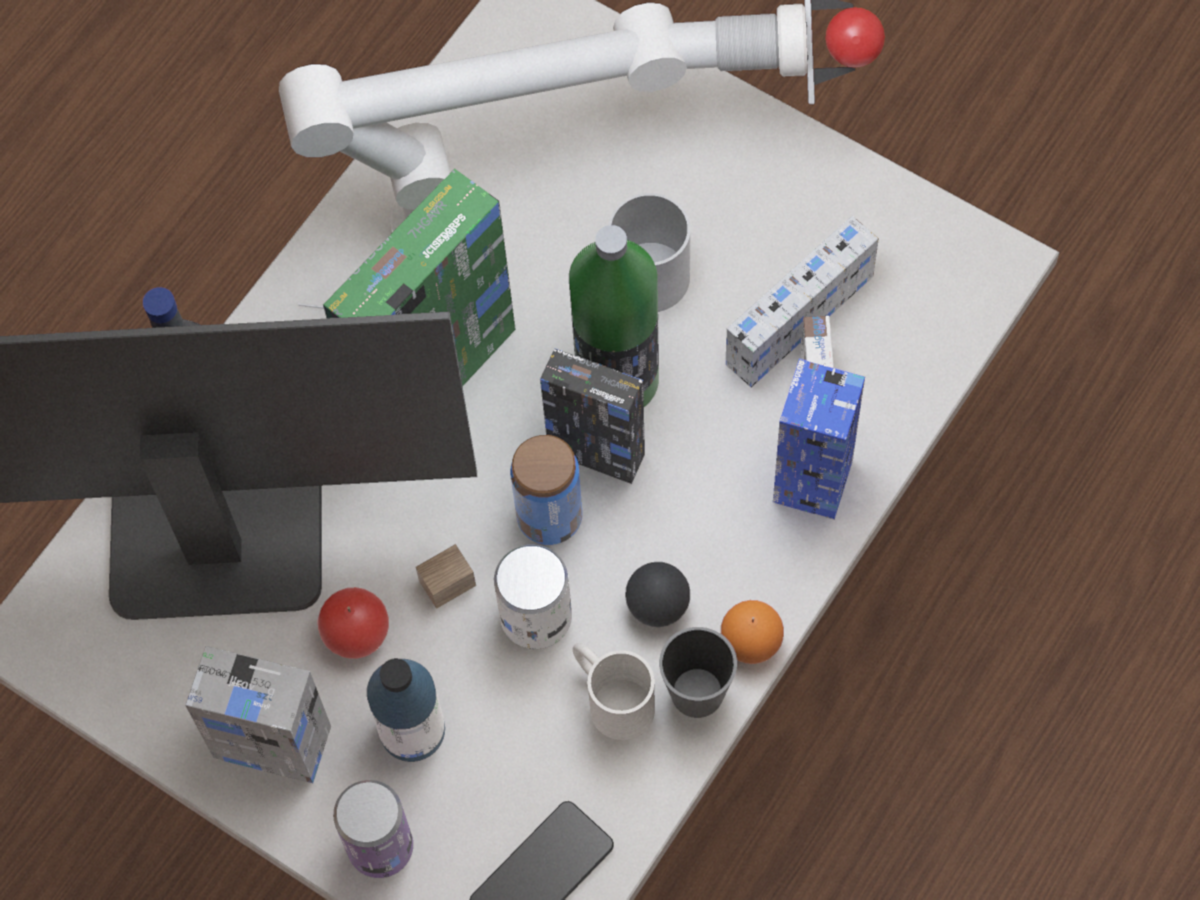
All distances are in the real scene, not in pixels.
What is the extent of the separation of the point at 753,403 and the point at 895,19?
1118mm

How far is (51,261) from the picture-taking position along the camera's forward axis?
3.611m

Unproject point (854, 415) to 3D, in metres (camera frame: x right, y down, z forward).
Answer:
(0.249, -0.034, 2.581)

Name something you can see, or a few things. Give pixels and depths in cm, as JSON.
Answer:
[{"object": "can", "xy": [373, 828], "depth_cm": 249.5}, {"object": "mug", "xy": [618, 691], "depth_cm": 266.7}]

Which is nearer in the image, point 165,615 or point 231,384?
point 231,384

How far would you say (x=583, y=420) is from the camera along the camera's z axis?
8.738ft

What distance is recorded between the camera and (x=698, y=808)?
128.81 inches

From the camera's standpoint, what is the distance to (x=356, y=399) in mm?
2447

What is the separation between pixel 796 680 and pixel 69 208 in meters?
1.203

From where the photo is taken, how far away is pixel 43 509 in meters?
3.461

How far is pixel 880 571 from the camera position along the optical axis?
3.393 metres

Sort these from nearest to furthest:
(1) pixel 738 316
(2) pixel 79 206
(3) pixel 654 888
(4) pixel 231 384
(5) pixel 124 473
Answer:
(4) pixel 231 384, (5) pixel 124 473, (1) pixel 738 316, (3) pixel 654 888, (2) pixel 79 206

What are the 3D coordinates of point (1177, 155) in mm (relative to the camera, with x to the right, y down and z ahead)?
(794, -405, 3629)

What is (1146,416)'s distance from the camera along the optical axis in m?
3.471

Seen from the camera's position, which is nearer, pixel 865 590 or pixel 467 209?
pixel 467 209

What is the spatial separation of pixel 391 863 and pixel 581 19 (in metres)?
1.009

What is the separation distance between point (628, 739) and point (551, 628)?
0.446ft

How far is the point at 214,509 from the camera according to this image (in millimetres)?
2600
